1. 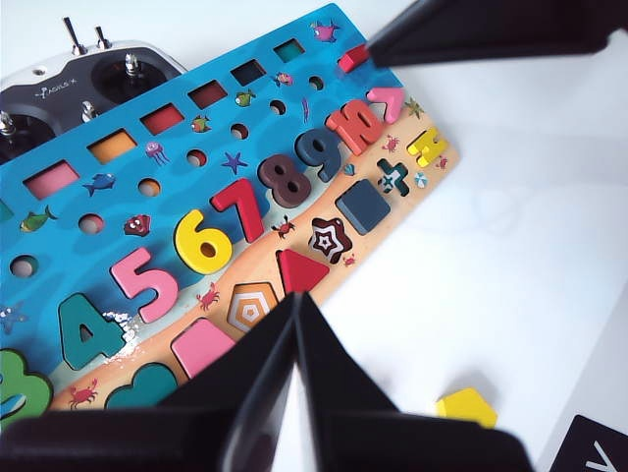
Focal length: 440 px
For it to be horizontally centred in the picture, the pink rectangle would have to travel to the right.
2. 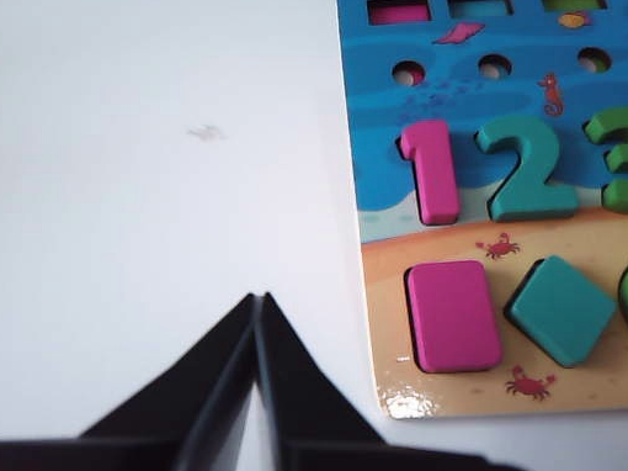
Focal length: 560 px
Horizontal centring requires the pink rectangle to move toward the left.
